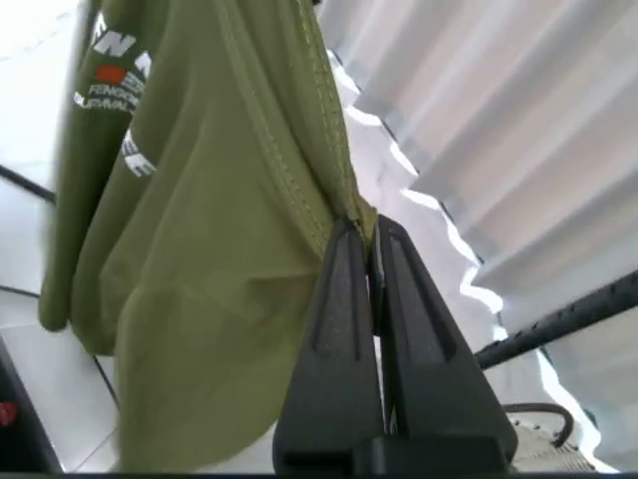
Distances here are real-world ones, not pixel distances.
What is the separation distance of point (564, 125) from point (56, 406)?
130.1 cm

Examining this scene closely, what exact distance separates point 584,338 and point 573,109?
2.130 feet

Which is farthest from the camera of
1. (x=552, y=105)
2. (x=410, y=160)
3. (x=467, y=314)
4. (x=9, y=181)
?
(x=410, y=160)

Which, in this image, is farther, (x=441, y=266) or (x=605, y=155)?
(x=441, y=266)

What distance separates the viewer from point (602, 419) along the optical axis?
1.24 metres

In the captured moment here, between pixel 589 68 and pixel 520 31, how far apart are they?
222 mm

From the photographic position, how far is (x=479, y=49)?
128.3 cm

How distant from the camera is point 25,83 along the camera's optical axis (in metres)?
1.16

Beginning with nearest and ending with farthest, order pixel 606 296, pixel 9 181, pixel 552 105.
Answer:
1. pixel 606 296
2. pixel 9 181
3. pixel 552 105

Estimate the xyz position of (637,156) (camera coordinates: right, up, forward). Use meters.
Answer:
(0.761, 0.199, 0.993)

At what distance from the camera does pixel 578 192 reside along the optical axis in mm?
1139

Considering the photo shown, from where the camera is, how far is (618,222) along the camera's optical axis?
1.06m

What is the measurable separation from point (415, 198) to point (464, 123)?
322mm

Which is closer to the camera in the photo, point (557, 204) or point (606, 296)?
point (606, 296)

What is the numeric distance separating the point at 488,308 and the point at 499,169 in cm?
44.9

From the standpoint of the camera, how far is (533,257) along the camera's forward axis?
4.066ft

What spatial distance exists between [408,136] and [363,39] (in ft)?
1.40

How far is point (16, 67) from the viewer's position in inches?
46.43

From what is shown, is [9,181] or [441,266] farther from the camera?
[441,266]

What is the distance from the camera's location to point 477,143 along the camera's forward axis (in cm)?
134.6

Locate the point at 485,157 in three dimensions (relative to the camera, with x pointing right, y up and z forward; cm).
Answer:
(53.6, 26.2, 135.7)

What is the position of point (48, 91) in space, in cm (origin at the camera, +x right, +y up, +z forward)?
(-73.6, 40.4, 117.8)

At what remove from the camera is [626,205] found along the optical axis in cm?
102.9
